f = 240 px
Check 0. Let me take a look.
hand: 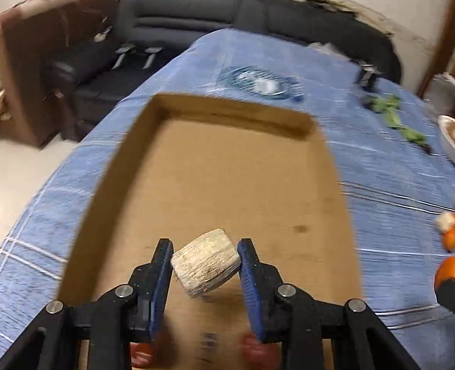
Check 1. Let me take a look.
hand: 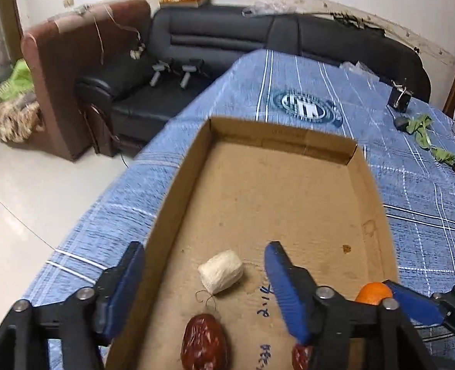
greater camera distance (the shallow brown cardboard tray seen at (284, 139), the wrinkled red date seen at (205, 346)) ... The shallow brown cardboard tray
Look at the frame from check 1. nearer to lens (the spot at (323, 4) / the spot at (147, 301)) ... The spot at (147, 301)
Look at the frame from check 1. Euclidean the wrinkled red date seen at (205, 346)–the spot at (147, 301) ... 6.0cm
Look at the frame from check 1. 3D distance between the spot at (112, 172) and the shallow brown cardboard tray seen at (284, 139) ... 131.2cm
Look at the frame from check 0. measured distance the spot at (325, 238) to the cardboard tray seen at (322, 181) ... 6.4cm
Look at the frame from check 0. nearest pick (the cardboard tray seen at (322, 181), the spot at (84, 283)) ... The spot at (84, 283)
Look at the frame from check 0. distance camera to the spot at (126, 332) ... 6.1cm
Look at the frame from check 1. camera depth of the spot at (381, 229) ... 19.8cm
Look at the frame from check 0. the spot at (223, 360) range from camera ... 13.2cm
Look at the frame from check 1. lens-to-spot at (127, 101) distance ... 111.7cm
